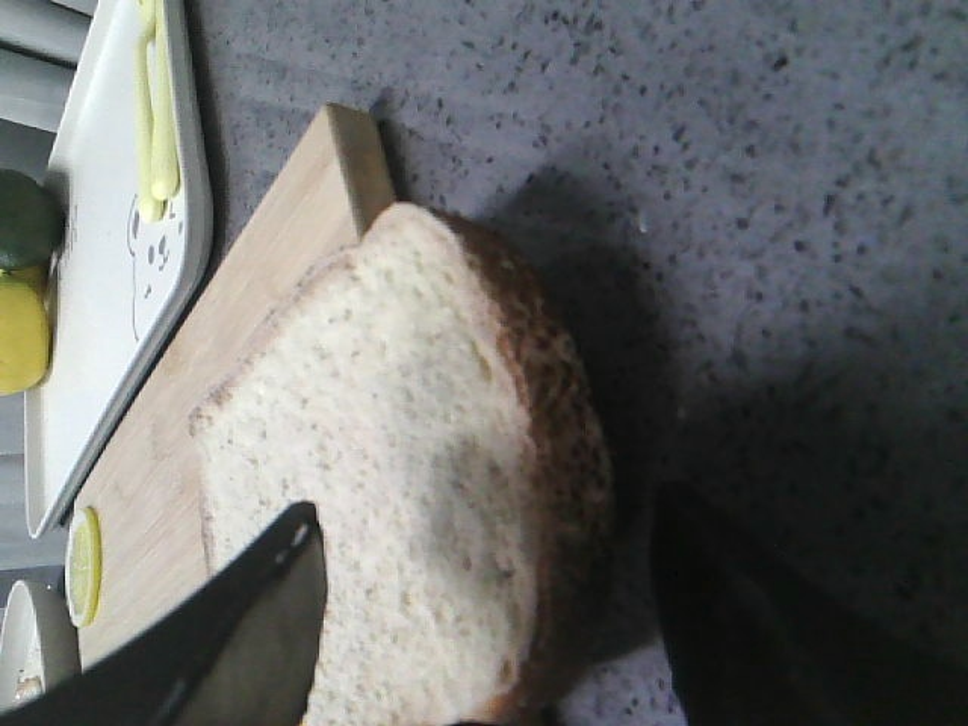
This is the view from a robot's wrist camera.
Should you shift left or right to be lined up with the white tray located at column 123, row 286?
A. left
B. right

A

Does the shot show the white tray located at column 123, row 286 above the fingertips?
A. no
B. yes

B

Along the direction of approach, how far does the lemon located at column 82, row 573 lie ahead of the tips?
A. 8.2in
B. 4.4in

A

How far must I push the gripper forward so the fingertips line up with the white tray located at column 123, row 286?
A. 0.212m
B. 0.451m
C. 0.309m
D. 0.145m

C

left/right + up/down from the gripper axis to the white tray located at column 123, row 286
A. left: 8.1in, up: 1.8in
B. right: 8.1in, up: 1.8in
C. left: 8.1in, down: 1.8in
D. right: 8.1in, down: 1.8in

C

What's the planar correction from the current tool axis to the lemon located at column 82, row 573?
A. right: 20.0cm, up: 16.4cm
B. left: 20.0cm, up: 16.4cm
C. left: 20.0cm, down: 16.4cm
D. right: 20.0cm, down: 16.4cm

C

